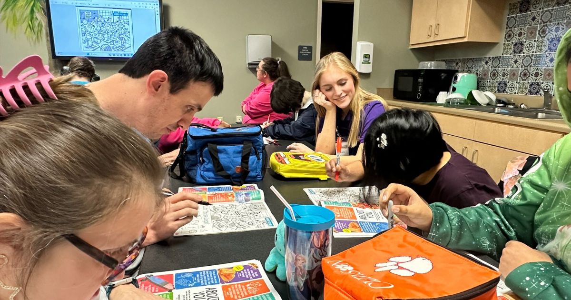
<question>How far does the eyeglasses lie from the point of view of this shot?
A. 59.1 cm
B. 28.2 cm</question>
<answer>A. 59.1 cm</answer>
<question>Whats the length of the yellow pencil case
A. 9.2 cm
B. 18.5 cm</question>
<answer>B. 18.5 cm</answer>
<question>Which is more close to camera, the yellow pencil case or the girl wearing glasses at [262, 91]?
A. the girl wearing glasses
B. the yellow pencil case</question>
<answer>B. the yellow pencil case</answer>
